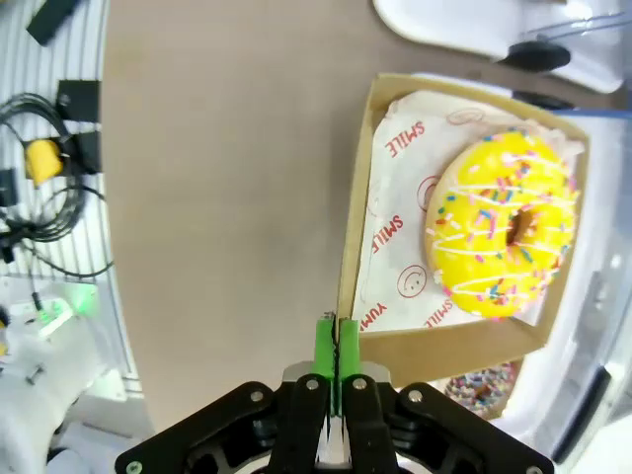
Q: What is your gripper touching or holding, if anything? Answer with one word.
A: Box
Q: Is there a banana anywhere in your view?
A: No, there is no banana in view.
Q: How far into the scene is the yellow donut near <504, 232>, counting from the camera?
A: 6 inches
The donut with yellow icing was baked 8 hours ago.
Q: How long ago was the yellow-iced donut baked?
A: 8 hours ago
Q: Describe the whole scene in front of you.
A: A cardboard box lined with printed paper holds a yellow-iced donut with sprinkles and white drizzle, and another sprinkled donut is partly visible below it. The green-tipped gripper is at the near corner of the box, over a plain brownish surface. Black cables and a yellow item lie on the left, and white and clear plastic containers are on the right.
